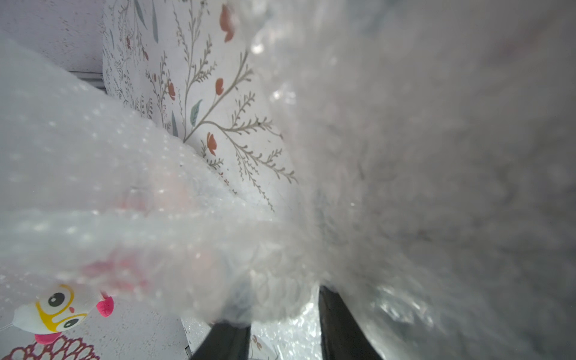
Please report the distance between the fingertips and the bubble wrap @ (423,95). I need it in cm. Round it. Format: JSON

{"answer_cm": 9}

